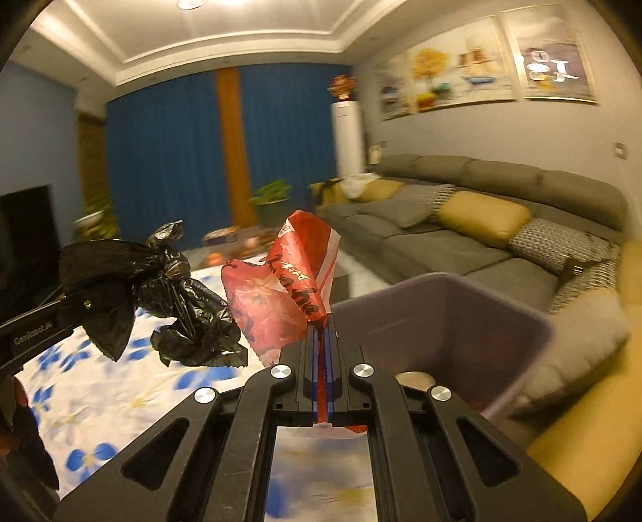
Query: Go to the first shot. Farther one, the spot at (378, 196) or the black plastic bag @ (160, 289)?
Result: spot at (378, 196)
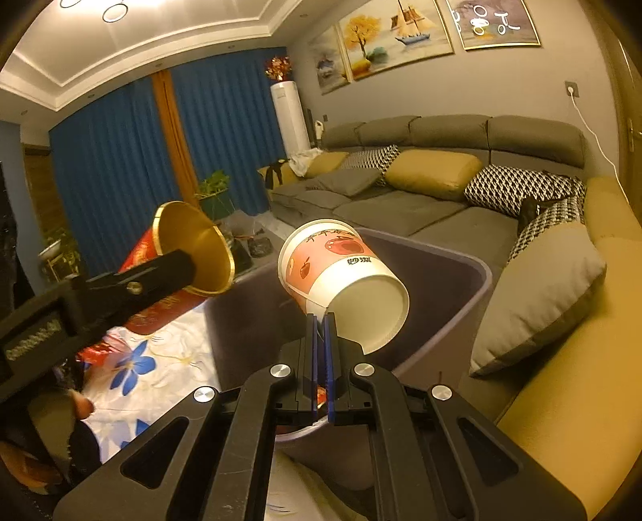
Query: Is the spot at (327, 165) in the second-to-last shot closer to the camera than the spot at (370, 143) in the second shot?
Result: No
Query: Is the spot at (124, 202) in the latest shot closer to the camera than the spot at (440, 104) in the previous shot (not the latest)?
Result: No
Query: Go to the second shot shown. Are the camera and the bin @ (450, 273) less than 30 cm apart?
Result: Yes
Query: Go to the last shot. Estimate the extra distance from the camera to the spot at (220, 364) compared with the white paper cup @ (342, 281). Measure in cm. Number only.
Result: 5
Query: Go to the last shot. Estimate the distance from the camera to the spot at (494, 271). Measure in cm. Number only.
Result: 60
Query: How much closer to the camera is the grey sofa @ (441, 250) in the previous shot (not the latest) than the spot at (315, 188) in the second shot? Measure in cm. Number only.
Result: 73
